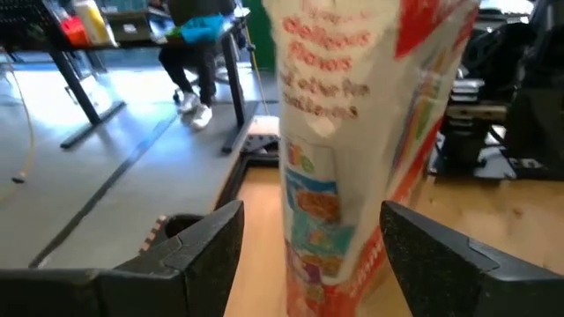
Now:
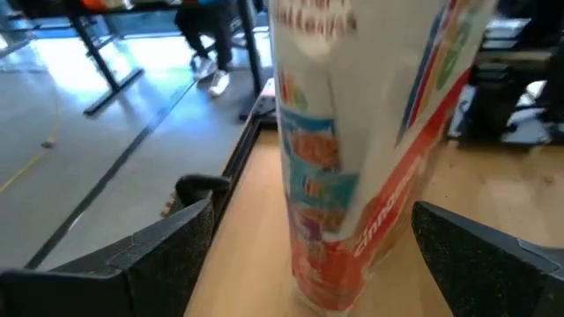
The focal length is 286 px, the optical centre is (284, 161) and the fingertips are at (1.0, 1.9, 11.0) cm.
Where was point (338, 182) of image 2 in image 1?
[338, 232]
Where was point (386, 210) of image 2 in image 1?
[377, 250]
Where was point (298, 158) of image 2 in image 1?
[302, 212]
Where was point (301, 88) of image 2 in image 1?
[308, 156]
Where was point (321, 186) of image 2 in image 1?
[322, 235]
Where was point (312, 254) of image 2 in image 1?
[310, 296]
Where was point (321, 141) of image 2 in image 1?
[324, 199]
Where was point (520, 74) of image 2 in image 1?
[485, 122]
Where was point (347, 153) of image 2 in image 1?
[346, 209]
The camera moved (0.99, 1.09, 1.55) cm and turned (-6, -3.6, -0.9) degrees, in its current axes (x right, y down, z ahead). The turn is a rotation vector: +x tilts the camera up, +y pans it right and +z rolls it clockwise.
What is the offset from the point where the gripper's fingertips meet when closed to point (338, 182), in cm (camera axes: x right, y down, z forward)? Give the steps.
Match in image 1: (338, 232)
Lens distortion: small
With the camera's turn undone = (338, 232) rotated by (6, 3.6, 0.9) degrees = (355, 203)
Shift in y = 203 − 182 = 21 px
Pixels from centre = 203 − 161 = 42 px
Depth = (focal length × move down − pixels from centre × move ahead) / shift = (286 × 1.09 − 42 × 1.55) / 21 = (311.74 − 65.1) / 21 = 246.64 / 21 = 11.7 cm
Right of the camera = (x − centre x) × depth / focal length = (338 − 284) × 11.7 / 286 = 2.2 cm
Down from the camera = (y − centre y) × depth / focal length = (182 − 161) × 11.7 / 286 = 0.9 cm
Offset = (right, down, depth) − fingertips = (2.2, 0.9, 11.7) − (1.0, 1.9, 11.0) = (1.2, -1.0, 0.7) cm
Is that point where the fingertips would close? maybe
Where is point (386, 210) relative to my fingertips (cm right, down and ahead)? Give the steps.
Match in image 1: (377, 250)
Lens distortion: small
With the camera's turn undone = (377, 250) rotated by (6, 3.6, 0.9) degrees = (393, 221)
Shift in y = 221 − 210 = 11 px
Pixels from centre = 221 − 161 = 60 px
Depth = (focal length × move down − pixels from centre × move ahead) / shift = (286 × 1.09 − 60 × 1.55) / 11 = (311.74 − 93) / 11 = 218.74 / 11 = 19.9 cm
Right of the camera = (x − centre x) × depth / focal length = (386 − 284) × 19.9 / 286 = 7.1 cm
Down from the camera = (y − centre y) × depth / focal length = (210 − 161) × 19.9 / 286 = 3.4 cm
Offset = (right, down, depth) − fingertips = (7.1, 3.4, 19.9) − (1.0, 1.9, 11.0) = (6.1, 1.5, 8.9) cm
Is that point where the fingertips would close? no
